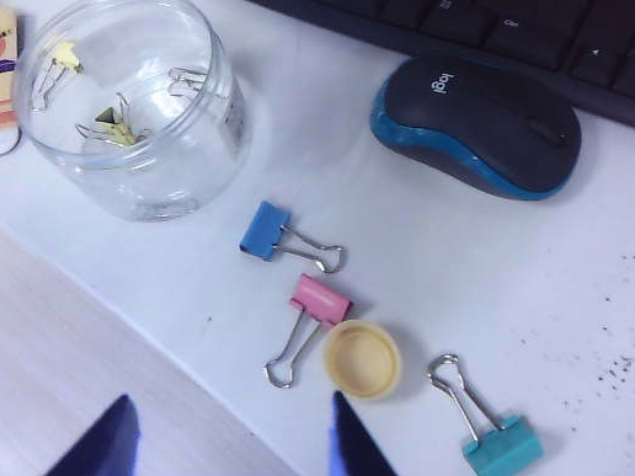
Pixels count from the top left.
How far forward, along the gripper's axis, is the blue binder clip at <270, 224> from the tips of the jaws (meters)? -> 0.159m.
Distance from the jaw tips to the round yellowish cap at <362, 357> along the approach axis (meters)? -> About 0.105m.
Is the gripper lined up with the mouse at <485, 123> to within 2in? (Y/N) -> N.
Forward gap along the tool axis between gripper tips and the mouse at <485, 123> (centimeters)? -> Estimated 16.7cm.
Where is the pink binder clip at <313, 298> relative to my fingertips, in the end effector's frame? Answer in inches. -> You'd move 0.7in right, 3.7in down and 5.0in forward.
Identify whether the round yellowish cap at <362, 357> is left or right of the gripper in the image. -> It's right for the round yellowish cap at <362, 357>.
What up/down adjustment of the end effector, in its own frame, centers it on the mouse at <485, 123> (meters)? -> It's 0.026m down in the gripper's frame.
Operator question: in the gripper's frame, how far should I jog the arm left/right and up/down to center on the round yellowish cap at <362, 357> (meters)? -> You'd move 0.038m right and 0.108m down.
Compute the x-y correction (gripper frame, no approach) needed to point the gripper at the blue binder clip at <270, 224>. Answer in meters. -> The gripper should go 0.004m left and 0.078m down.
